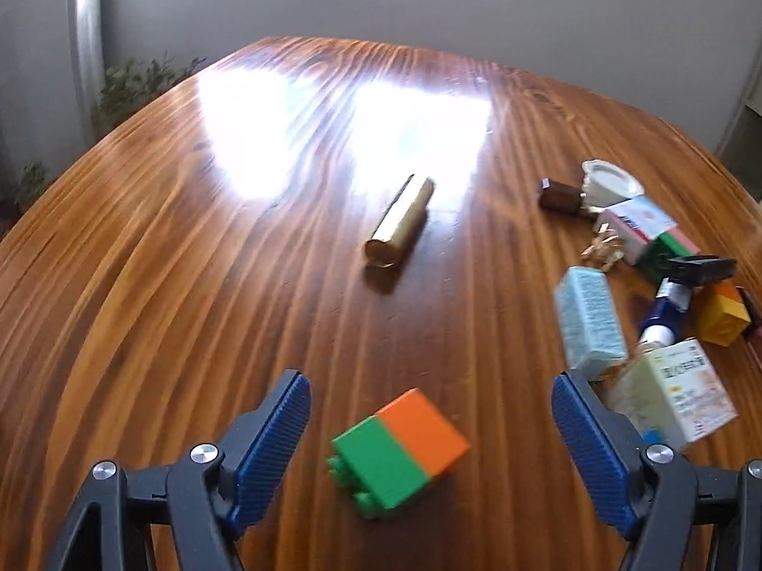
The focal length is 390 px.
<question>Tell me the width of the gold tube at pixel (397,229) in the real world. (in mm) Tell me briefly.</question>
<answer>The gold tube at pixel (397,229) measures 23 mm across.</answer>
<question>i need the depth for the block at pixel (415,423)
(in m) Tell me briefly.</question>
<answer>In this image, the depth of the block at pixel (415,423) is roughly 0.132 m.</answer>
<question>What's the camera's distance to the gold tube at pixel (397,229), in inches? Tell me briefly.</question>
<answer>The distance between the lens and the gold tube at pixel (397,229) is 8.8 in.</answer>
